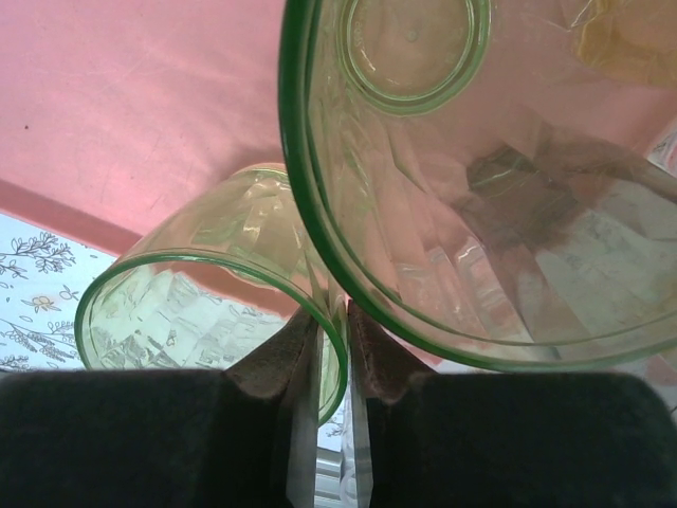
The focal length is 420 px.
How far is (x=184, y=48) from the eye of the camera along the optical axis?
164mm

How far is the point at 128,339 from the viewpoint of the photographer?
14.4cm

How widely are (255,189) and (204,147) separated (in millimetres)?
31

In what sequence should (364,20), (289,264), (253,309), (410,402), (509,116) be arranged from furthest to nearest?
(253,309), (509,116), (364,20), (289,264), (410,402)

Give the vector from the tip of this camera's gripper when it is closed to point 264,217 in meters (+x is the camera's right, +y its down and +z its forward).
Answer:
(-0.027, -0.032, 0.007)

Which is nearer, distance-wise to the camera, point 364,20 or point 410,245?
point 364,20

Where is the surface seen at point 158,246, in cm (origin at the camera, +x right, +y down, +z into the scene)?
(-5.0, -0.2, 11.4)

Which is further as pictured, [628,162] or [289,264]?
[628,162]

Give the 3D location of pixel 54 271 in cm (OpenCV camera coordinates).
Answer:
(-15.1, 1.0, 21.7)

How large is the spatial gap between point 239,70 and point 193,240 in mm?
88

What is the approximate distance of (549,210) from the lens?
21.5cm

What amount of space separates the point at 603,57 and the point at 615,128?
3.4cm

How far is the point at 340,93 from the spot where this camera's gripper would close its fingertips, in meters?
0.090

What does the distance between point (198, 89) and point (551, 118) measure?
15.5cm

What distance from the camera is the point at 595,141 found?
193mm

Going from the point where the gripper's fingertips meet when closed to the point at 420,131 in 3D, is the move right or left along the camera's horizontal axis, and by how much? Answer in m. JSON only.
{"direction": "right", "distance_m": 0.038}

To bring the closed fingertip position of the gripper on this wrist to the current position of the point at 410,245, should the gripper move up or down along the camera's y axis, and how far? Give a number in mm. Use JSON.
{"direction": "up", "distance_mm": 23}

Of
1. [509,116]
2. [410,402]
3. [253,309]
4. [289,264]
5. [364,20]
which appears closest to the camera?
[410,402]

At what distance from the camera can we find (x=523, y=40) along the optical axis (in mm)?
169

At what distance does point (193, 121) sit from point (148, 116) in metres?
0.019

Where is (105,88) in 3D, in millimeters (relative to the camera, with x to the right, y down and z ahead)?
(-97, -67, 170)

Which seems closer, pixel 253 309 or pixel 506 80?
pixel 506 80

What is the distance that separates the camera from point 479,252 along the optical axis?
0.739 feet

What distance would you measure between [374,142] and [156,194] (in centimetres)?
10.5

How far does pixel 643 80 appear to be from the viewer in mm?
179

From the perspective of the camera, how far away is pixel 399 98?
0.178 meters

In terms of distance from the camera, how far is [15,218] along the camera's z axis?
0.200 metres
